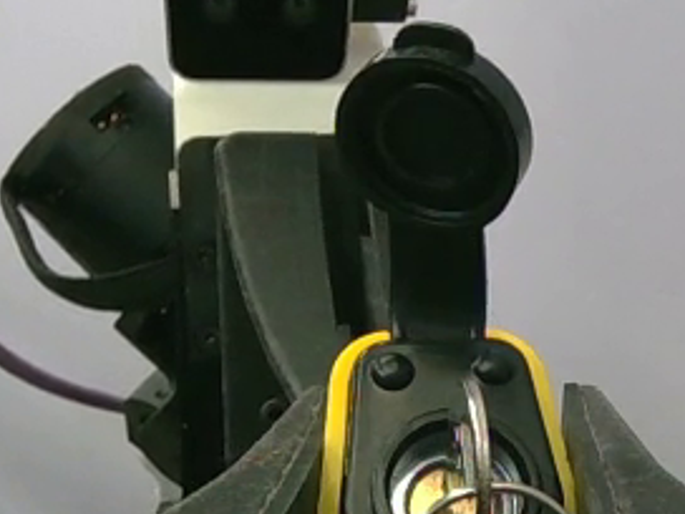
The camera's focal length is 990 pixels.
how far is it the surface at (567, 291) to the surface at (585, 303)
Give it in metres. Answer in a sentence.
The 3D distance between the surface at (567, 291) and the surface at (585, 303) comes to 0.018 m.
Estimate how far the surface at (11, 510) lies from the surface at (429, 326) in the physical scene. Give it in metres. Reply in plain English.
Straight-line distance, the surface at (429, 326) to the surface at (11, 510): 0.636 m.
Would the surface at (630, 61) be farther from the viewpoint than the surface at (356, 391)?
Yes
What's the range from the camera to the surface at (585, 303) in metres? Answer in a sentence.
As far as I can tell, the surface at (585, 303) is 0.717 m from the camera.
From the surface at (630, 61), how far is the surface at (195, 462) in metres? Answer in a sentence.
The Euclidean distance from the surface at (630, 61) to the surface at (195, 462) measures 0.558 m.
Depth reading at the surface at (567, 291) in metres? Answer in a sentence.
In camera coordinates, the surface at (567, 291) has a depth of 0.713 m.
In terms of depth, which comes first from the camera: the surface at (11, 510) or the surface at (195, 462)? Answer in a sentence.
For the surface at (11, 510) versus the surface at (195, 462), closer to the camera is the surface at (195, 462).
